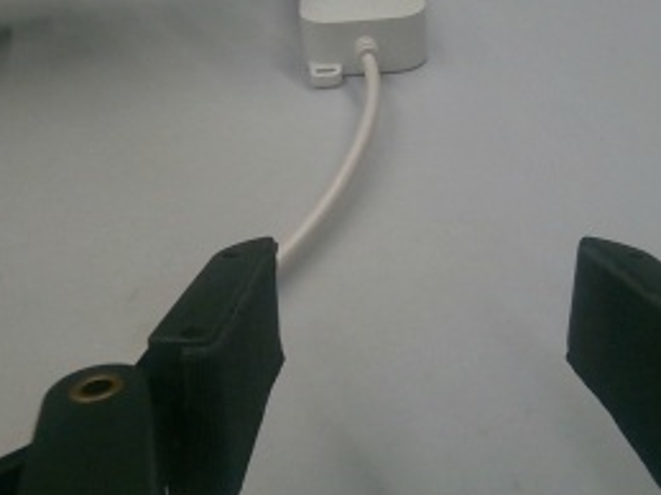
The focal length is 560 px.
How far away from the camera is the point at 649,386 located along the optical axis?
78mm

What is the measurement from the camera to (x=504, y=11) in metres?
0.343

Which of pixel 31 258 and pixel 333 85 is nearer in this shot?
pixel 31 258

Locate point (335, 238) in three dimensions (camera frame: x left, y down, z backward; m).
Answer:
(-0.002, -0.004, -0.217)

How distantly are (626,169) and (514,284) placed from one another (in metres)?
0.087

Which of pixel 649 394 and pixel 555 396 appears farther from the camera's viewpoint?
pixel 555 396

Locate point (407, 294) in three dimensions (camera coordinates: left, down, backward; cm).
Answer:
(-2.7, 1.7, -19.5)

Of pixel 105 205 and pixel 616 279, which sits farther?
pixel 105 205

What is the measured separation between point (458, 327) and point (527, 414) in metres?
0.036

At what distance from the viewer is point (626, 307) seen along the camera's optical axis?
83 mm

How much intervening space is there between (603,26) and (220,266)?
32.3 centimetres

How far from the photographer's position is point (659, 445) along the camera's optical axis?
0.248 ft

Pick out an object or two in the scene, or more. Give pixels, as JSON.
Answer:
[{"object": "cord", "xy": [335, 192]}]

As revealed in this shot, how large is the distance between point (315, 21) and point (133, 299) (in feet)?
0.543

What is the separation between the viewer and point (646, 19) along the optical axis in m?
0.323

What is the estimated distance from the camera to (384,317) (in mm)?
189

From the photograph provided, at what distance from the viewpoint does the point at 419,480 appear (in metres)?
0.151

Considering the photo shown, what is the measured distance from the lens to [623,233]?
207 mm
